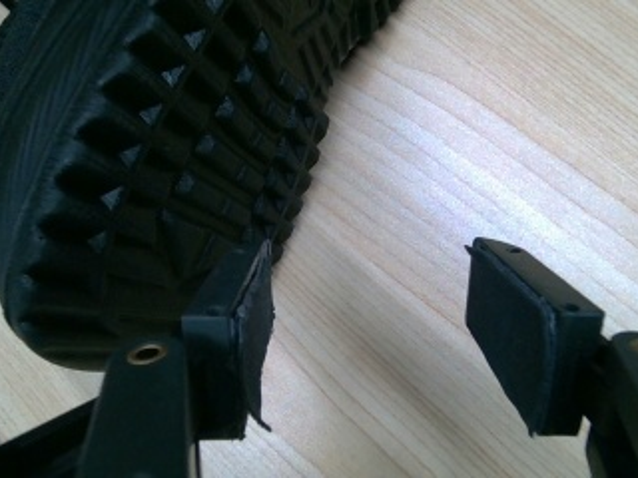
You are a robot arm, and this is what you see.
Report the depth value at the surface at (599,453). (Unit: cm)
6.5
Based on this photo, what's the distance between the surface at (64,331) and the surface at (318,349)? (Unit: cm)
8.2
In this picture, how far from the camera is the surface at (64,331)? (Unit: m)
0.093
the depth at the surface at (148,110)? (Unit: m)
0.088
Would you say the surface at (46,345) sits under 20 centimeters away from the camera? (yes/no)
yes
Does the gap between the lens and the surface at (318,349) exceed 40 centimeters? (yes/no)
no
